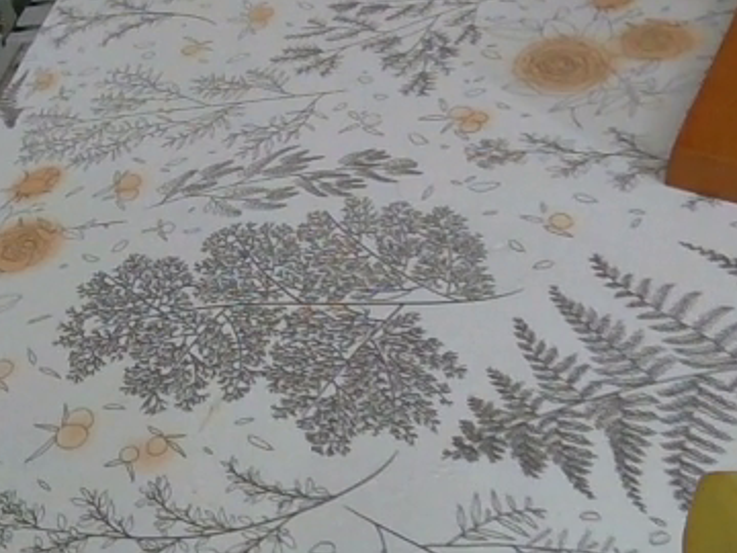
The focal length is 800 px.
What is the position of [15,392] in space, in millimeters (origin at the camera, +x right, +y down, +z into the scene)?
(-124, 41, 269)

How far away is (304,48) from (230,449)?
21.6 centimetres

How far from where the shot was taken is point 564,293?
272 millimetres

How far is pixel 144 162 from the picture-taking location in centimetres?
34.2

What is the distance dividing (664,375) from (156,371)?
16.0cm

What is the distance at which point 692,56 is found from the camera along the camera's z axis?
1.130 feet

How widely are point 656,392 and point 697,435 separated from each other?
16mm

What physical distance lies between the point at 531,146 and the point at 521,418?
0.12m

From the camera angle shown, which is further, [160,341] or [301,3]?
[301,3]

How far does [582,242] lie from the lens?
28.5cm

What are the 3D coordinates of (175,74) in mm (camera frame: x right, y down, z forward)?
(-96, -100, 384)

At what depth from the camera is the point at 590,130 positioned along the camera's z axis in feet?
1.06

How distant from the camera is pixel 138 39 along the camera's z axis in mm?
409

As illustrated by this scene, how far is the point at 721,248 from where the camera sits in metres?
0.28

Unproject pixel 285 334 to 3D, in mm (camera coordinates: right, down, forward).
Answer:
(-29, 20, 273)

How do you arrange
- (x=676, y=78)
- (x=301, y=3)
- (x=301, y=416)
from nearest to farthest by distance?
(x=301, y=416), (x=676, y=78), (x=301, y=3)

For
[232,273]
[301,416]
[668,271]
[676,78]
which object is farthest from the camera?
[676,78]

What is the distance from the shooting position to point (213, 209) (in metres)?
0.32

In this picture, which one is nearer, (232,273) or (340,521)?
(340,521)

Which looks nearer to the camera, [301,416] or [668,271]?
[301,416]

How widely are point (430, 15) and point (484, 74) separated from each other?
0.06m

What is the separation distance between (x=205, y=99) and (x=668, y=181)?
0.20m

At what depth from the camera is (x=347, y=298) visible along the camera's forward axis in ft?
0.92
